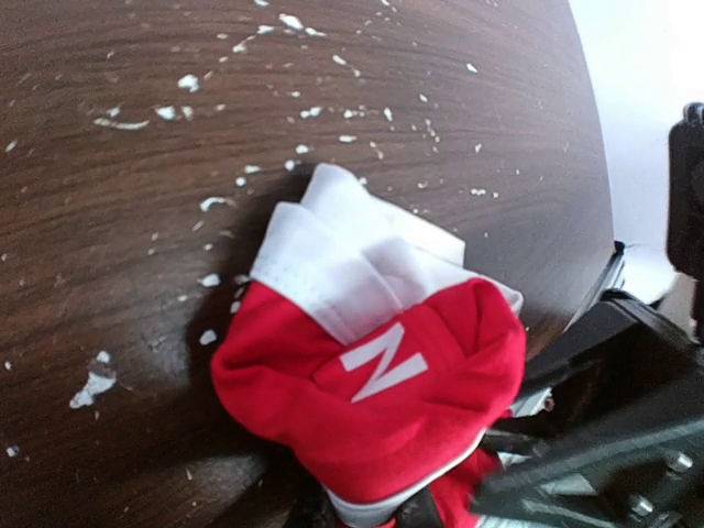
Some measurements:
* **left or right the red cloth at (284, 384):** Left.
* **camera range to the red cloth at (284, 384):** 75 mm.
* **the red cloth at (284, 384) vertical misalignment, end effector frame:** 34 mm up.
